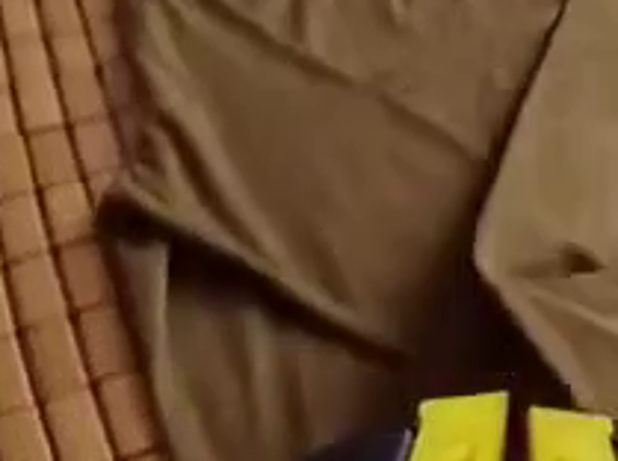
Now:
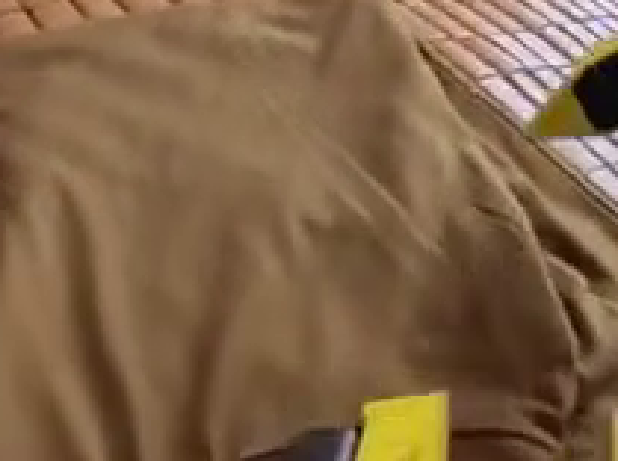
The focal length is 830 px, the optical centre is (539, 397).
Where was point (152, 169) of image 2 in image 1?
out of view
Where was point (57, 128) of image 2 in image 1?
out of view
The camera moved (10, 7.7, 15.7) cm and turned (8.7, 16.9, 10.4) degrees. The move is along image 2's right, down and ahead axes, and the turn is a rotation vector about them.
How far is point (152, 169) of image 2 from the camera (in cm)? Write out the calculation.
Same point in image 1: out of view, so can't triangulate
Depth: about 29.5 cm
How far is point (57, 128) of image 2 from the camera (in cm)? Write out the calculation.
Same point in image 1: out of view, so can't triangulate
Depth: about 29.2 cm
